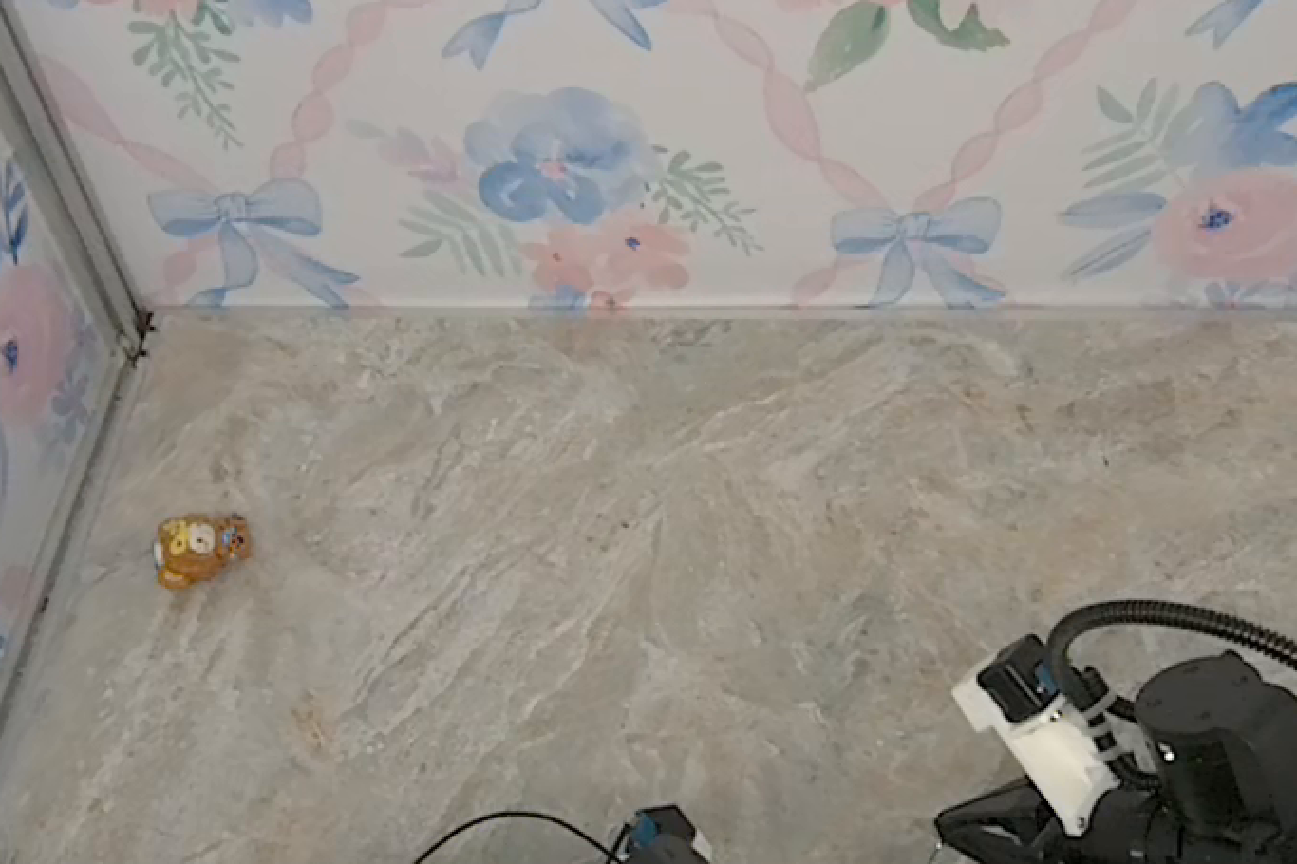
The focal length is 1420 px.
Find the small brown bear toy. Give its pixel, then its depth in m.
(187, 549), 1.037 m
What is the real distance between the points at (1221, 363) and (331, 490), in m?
0.750
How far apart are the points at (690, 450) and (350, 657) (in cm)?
31.1
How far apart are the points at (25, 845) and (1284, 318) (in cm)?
107.4
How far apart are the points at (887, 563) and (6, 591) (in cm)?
67.6
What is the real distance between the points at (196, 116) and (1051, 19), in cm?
66.2
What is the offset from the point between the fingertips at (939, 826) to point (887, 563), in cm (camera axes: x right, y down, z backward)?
0.6, -12.5, -29.5
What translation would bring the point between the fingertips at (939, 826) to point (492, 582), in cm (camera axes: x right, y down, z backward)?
-29.2, -11.2, -28.1
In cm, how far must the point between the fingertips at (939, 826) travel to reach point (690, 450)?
44.4
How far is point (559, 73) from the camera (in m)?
1.081
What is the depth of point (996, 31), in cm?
106.4
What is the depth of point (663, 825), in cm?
81.1
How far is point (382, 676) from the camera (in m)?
1.012
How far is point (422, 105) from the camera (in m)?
1.107
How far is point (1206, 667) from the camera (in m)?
0.646
